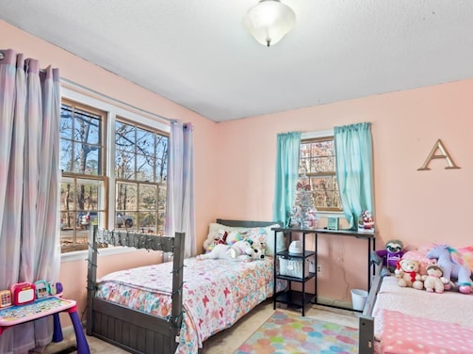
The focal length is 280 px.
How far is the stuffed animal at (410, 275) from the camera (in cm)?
241.4
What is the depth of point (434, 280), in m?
2.305
